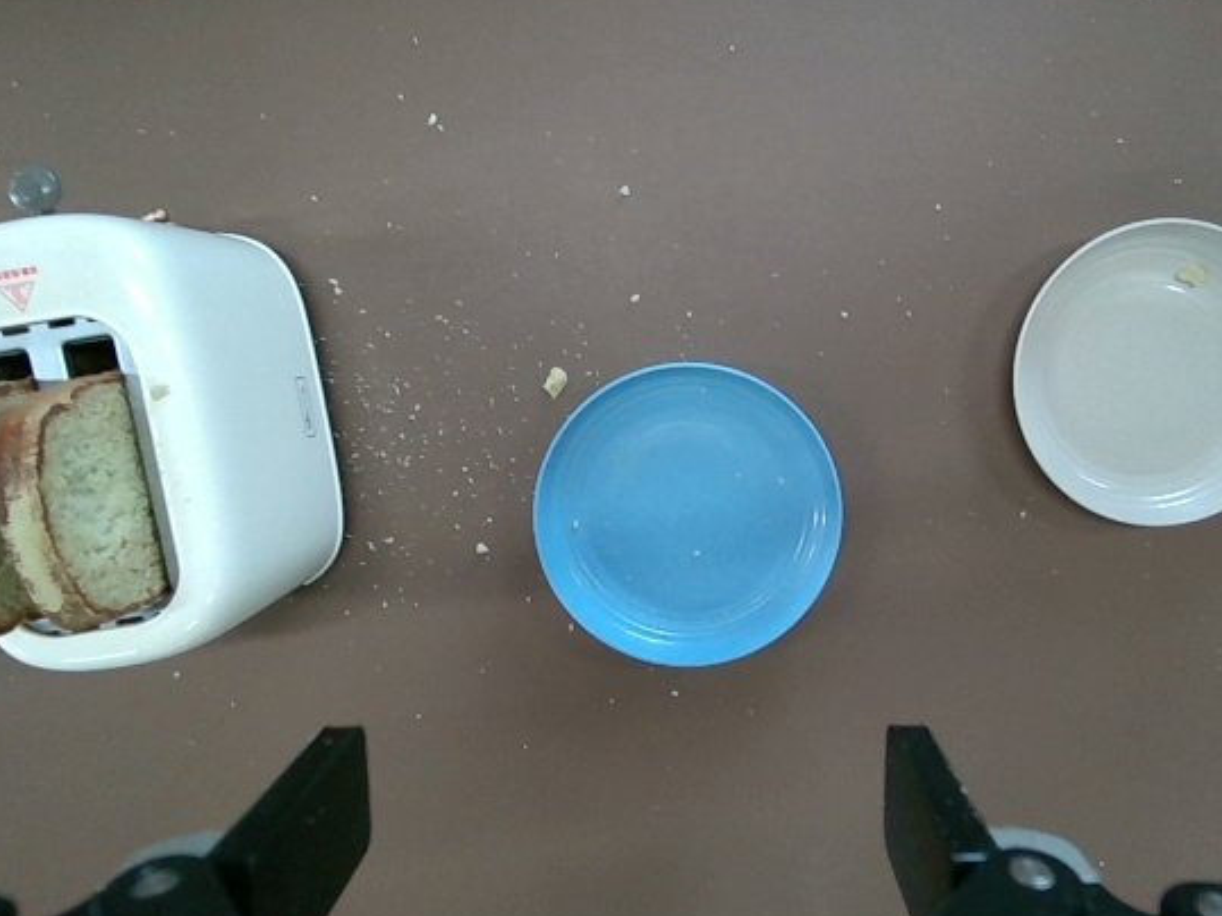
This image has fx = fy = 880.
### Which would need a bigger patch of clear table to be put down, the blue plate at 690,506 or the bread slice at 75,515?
the blue plate

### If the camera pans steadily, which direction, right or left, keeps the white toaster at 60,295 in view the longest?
left

